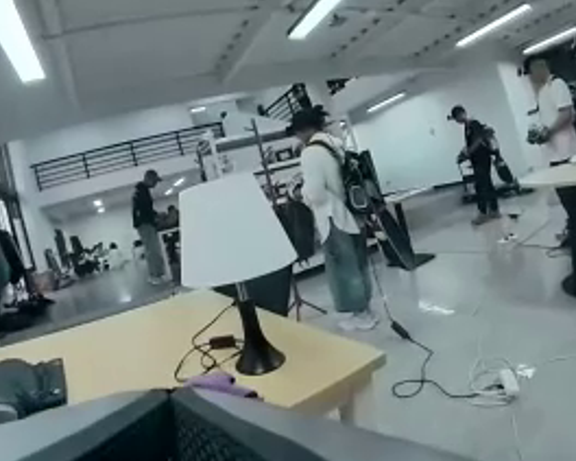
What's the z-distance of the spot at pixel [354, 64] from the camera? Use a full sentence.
The spot at pixel [354, 64] has a depth from the camera of 4.83 meters.

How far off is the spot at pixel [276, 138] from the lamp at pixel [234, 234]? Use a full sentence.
From the lamp at pixel [234, 234] to the spot at pixel [276, 138] it is 3.60 meters.

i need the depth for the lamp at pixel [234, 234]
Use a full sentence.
The distance between the lens and the lamp at pixel [234, 234] is 0.52 meters.

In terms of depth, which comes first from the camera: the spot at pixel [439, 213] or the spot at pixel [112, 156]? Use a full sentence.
From the camera's viewpoint, the closer of the spot at pixel [439, 213] and the spot at pixel [112, 156] is the spot at pixel [112, 156].

